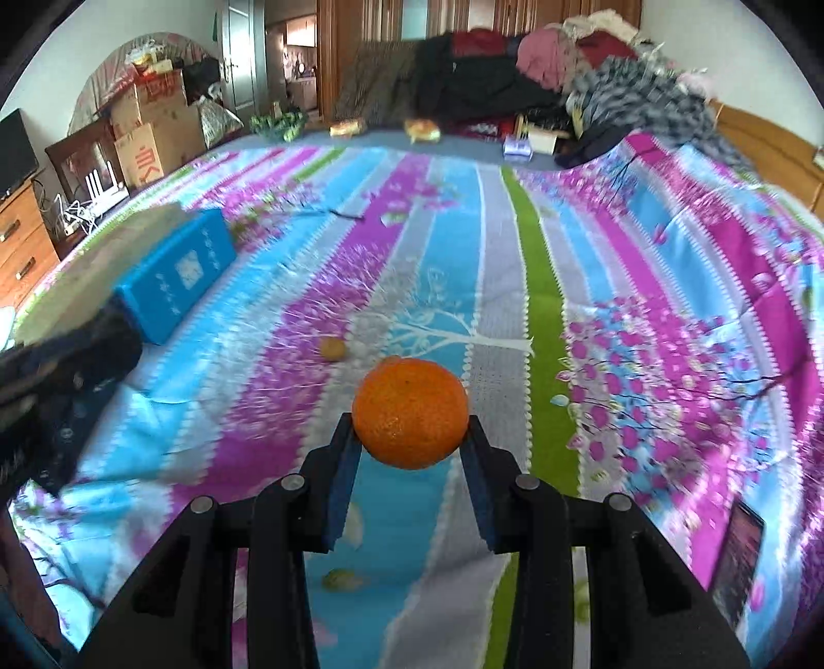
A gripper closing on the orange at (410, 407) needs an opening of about 1.5 inches.
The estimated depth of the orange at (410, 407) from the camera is 3.8 inches.
